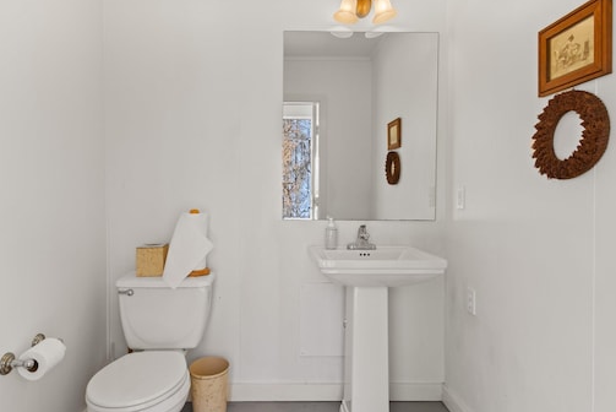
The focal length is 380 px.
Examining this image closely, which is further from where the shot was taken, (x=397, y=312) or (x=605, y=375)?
(x=397, y=312)

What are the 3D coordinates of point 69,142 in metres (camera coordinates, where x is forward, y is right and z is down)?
(1.69, -1.09, -0.29)

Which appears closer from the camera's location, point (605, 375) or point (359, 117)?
point (605, 375)

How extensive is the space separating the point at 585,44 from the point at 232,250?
1727 mm

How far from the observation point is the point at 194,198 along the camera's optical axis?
6.85ft

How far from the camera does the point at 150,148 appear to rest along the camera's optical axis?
206cm

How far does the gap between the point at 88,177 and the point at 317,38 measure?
4.58 feet

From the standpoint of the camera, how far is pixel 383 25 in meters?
2.10

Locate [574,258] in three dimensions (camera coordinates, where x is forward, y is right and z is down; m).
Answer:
(1.23, 0.82, 0.16)

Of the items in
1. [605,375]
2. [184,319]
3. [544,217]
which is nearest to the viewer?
[605,375]

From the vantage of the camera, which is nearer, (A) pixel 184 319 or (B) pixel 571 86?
(B) pixel 571 86

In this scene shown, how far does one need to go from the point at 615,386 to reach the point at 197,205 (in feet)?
5.98

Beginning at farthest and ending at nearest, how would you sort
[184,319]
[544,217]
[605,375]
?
[184,319] → [544,217] → [605,375]

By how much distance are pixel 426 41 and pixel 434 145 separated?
1.89 feet

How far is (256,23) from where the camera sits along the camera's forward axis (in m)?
2.06

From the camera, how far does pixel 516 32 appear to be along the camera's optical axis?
1524 mm

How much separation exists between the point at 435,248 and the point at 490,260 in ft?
1.60

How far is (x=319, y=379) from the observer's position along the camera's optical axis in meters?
2.17

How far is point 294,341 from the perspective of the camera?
2163 millimetres

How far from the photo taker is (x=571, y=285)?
4.10 ft

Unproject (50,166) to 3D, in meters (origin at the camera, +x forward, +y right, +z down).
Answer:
(1.55, -1.07, -0.17)

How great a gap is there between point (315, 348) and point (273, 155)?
1098mm

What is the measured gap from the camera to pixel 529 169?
1.43 meters
